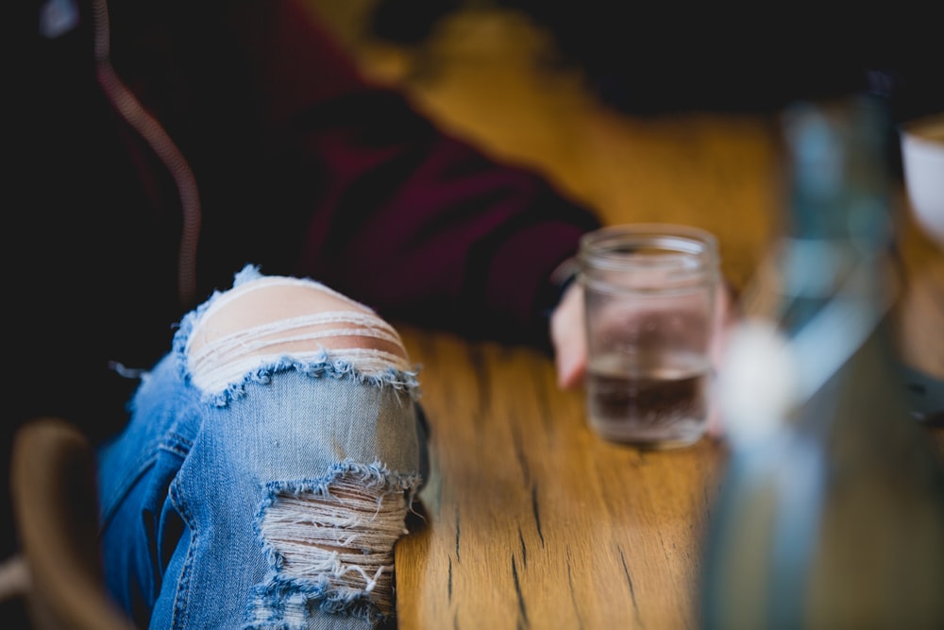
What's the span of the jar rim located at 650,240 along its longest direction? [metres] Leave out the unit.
0.070
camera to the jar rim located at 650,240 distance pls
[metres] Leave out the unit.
0.788
